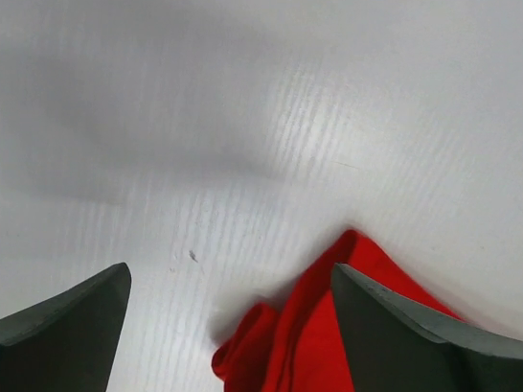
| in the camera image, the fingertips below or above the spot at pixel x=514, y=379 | Above. |
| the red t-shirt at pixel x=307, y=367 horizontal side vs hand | Right. |
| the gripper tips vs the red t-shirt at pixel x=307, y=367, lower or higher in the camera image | Higher. |
